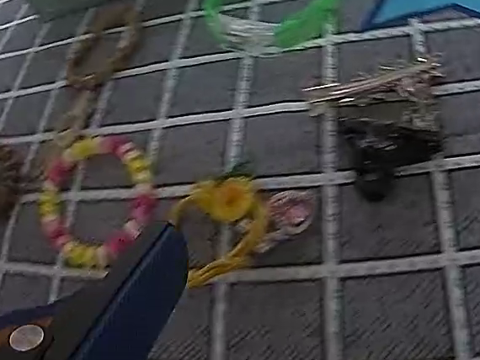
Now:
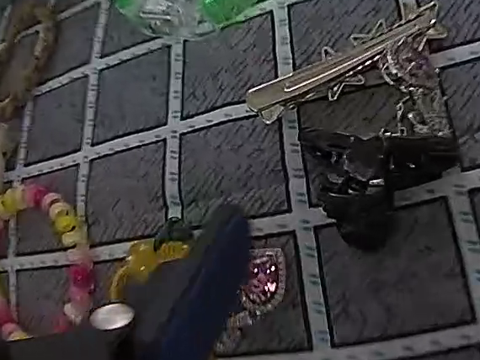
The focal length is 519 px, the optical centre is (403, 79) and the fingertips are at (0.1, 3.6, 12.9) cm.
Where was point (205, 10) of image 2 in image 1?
[273, 38]
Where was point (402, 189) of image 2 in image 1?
[401, 166]
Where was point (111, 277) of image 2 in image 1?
[171, 207]
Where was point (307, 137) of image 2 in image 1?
[341, 127]
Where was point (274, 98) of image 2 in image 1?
[319, 98]
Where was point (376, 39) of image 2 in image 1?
[396, 71]
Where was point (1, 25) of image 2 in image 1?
[83, 21]
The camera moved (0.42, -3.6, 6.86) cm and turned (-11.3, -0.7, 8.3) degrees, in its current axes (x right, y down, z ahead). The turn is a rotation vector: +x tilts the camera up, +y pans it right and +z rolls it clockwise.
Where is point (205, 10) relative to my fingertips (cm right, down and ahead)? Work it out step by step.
Match in image 1: (273, 38)
Lens distortion: too large to triangulate
Depth ≈ 16.9 cm
Right of the camera ≈ -6.9 cm
Down from the camera ≈ -2.4 cm
Offset = (right, down, depth) − fingertips = (-6.9, -2.4, 16.9) − (0.1, 3.6, 12.9) = (-7.0, -6.0, 4.0) cm
Is that point where the fingertips would close? no
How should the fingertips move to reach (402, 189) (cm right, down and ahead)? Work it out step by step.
Match in image 1: (401, 166)
Lens distortion: small
Corrected for the turn = (401, 166) rotated by (11.3, 0.7, -8.3) degrees = (412, 62)
Disparity in y = 62 − 189 = -127 px
Pixels from centre = 62 − 79 = -17 px
Depth = (focal length × move down − pixels from centre × move ahead) / disparity = (519 × (-3.6) − (-17) × 6.86) / (-127) = (-1868.4 − (-116.62)) / (-127) = -1751.78 / (-127) = 13.8 cm
Right of the camera = (x − centre x) × depth / focal length = (402 − 403) × 13.8 / 519 = 0.0 cm
Down from the camera = (y − centre y) × depth / focal length = (189 − 79) × 13.8 / 519 = 2.9 cm
Offset = (right, down, depth) − fingertips = (0.0, 2.9, 13.8) − (0.1, 3.6, 12.9) = (-0.1, -0.7, 0.9) cm
Is that point where the fingertips would close? maybe
